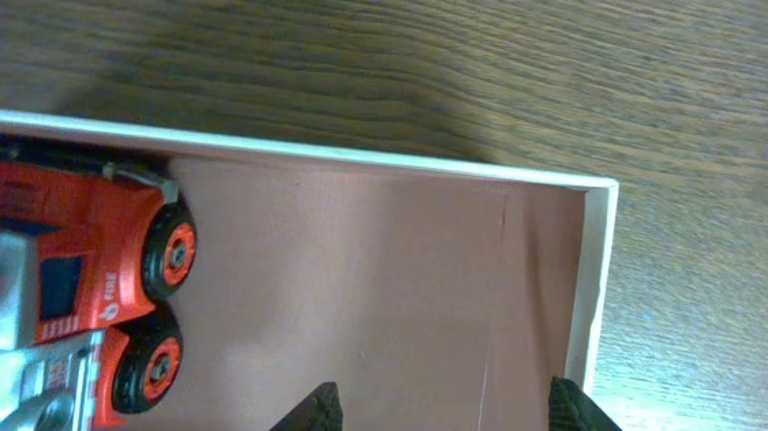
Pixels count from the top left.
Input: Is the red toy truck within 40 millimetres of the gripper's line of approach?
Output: No
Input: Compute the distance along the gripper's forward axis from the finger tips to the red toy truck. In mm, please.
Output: 45 millimetres or so.
